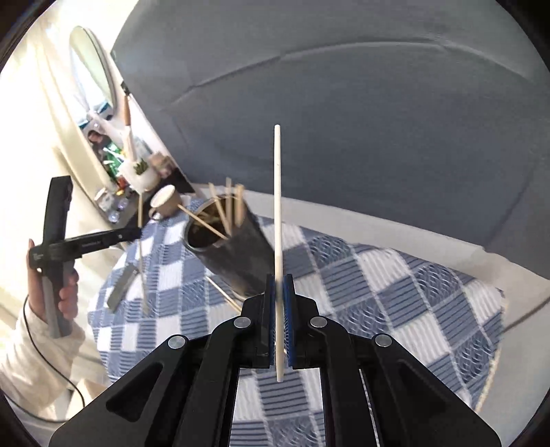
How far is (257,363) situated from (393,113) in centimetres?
28.4

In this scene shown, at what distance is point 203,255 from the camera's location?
0.263m

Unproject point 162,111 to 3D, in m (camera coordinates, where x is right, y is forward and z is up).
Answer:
(-0.321, 0.480, 0.338)

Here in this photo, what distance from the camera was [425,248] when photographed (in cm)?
32.8

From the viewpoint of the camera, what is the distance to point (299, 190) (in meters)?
0.450

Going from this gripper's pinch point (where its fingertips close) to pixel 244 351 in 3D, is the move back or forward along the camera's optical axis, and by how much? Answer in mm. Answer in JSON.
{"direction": "back", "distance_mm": 62}

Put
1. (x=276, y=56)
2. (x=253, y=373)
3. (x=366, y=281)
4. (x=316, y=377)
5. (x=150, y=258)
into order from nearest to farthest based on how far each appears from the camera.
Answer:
(x=276, y=56), (x=316, y=377), (x=253, y=373), (x=366, y=281), (x=150, y=258)

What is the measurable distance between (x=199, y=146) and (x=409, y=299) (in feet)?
1.963

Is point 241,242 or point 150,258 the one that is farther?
point 150,258

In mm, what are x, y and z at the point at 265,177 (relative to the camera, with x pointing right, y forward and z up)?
(-19, 480, 119)

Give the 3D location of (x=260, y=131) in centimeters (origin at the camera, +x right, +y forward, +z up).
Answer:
(-2.5, 36.7, 18.2)

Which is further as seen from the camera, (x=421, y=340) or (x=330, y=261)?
(x=330, y=261)

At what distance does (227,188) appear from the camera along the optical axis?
63.6 cm

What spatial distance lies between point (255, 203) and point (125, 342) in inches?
20.32

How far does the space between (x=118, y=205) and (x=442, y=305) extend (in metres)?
1.139

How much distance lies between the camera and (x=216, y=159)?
0.534 m

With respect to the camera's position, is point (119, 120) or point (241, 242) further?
point (119, 120)

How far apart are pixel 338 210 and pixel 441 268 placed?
240 millimetres

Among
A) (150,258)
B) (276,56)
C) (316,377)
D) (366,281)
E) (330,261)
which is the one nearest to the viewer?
(276,56)

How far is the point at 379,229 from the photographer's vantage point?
0.375 meters

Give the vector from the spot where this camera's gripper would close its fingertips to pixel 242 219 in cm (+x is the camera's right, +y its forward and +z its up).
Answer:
(-4.2, 13.9, 4.9)

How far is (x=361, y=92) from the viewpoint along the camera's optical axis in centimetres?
20.8

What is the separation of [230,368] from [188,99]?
1.646ft

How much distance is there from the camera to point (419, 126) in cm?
19.4

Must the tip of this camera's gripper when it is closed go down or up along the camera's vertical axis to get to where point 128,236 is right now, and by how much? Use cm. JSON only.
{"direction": "up", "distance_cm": 2.7}

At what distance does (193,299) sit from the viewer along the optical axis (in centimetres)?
41.0

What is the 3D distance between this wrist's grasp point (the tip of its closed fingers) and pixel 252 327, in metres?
0.052
